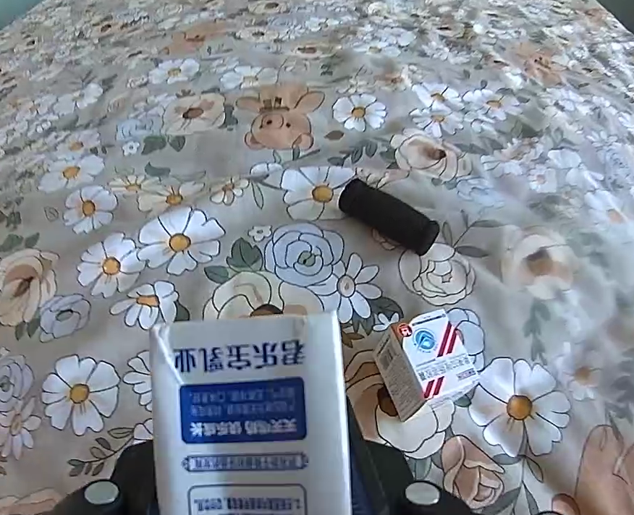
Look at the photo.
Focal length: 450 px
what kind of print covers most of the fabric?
floral
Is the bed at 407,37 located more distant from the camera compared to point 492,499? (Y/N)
Y
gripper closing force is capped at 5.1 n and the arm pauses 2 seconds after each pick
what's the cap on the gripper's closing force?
5.1 n
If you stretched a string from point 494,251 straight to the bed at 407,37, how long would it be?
About 481 millimeters
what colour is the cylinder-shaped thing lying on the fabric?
black
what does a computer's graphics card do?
it processes and renders the images that get shown on the screen.
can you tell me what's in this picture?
a gripper is holding a white and blue carton over a flowery bedspread, with a small white and red box and a black cylinder lying on it.
